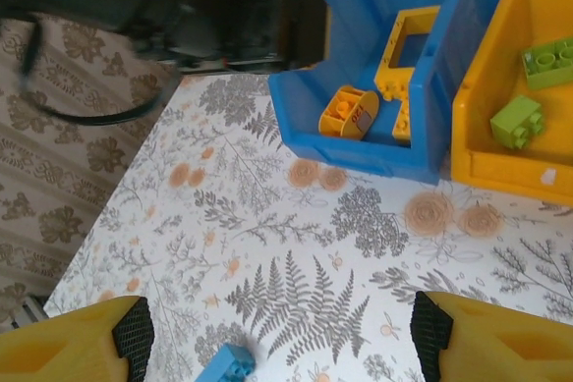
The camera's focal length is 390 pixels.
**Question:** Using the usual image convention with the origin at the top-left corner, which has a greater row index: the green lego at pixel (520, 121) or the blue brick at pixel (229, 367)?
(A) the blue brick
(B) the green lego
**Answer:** A

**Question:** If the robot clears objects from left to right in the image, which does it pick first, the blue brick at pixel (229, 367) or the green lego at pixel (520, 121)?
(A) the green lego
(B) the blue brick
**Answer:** B

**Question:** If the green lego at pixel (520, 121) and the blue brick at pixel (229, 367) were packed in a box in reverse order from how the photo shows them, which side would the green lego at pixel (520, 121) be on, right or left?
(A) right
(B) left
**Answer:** B

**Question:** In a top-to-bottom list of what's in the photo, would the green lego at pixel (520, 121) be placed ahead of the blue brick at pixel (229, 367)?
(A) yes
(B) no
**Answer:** A

